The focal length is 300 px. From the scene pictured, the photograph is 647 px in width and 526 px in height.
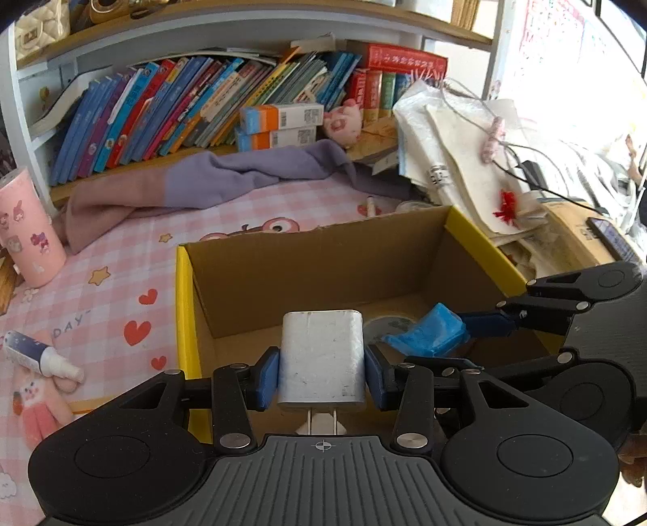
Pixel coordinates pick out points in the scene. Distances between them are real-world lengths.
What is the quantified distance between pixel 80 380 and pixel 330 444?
30.0 centimetres

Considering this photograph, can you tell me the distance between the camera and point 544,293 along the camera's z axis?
0.508ft

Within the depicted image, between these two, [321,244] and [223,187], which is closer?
[321,244]

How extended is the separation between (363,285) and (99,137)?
549 millimetres

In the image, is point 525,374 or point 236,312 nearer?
point 525,374

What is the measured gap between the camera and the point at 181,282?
0.565 feet

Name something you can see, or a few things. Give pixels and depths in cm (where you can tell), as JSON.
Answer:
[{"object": "small spray bottle", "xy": [41, 356]}, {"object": "plush pig", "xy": [344, 121], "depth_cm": 48.8}, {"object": "open cardboard box", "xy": [324, 267], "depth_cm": 25.5}, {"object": "pink-checked cloth", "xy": [121, 283], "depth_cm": 31.5}, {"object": "white charger plug", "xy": [322, 356], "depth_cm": 13.3}, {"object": "blue packet", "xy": [429, 330], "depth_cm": 19.2}]

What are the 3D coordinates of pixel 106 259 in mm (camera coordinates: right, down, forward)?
(-308, -28, 344)

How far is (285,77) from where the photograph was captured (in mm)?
472

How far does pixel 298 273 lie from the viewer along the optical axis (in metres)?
0.249

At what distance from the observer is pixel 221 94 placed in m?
0.456

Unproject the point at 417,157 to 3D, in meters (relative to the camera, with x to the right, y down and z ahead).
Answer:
(0.130, -0.173, 0.393)

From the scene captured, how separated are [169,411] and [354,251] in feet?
0.676

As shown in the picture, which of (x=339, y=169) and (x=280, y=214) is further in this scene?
(x=339, y=169)

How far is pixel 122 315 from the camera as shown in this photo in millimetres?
283

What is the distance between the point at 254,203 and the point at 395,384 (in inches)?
16.09

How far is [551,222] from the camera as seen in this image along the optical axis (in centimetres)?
32.8

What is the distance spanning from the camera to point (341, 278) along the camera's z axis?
0.271 meters
